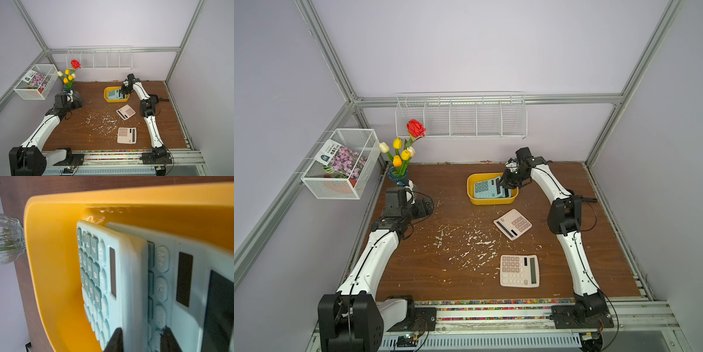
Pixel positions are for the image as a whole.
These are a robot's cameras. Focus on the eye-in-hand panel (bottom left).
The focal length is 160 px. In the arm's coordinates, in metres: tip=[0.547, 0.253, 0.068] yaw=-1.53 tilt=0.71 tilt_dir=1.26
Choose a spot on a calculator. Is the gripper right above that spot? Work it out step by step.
Calculator: at (128, 280)
Spot straight below the gripper: (158, 322)
Gap right in the image: about 0.002 m
Gap up in the image: about 0.040 m
Image right, in the arm's axes = (cos(yaw), sin(yaw)) = (cos(-1.53), sin(-1.53)) = (0.041, -0.999)
Image up, in the arm's axes = (-sin(yaw), cos(yaw)) = (0.999, 0.041)
Move = gap right * image right + gap up * image up = 0.002 * (0.041, -0.999) + 0.040 * (0.999, 0.041) = (0.040, 0.000) m
Target = tip + move = (0.547, 0.253) + (0.040, 0.000) = (0.587, 0.253) m
Length of the move = sqrt(0.040^2 + 0.000^2) = 0.040 m
Lined up (within 0.02 m)? 0.040 >= 0.02, so no
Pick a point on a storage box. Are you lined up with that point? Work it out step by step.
Storage box: at (158, 191)
Spot straight below the gripper: (158, 322)
Gap right in the image: about 0.020 m
Gap up in the image: about 0.076 m
Image right, in the arm's axes = (cos(yaw), sin(yaw)) = (cos(-1.53), sin(-1.53)) = (0.041, -0.999)
Image up, in the arm's axes = (-sin(yaw), cos(yaw)) = (0.999, 0.041)
Move = gap right * image right + gap up * image up = 0.020 * (0.041, -0.999) + 0.076 * (0.999, 0.041) = (0.077, -0.017) m
Target = tip + move = (0.547, 0.253) + (0.077, -0.017) = (0.624, 0.236) m
Length of the move = sqrt(0.077^2 + (-0.017)^2) = 0.079 m
Lined up (within 0.02 m)? 0.079 >= 0.02, so no
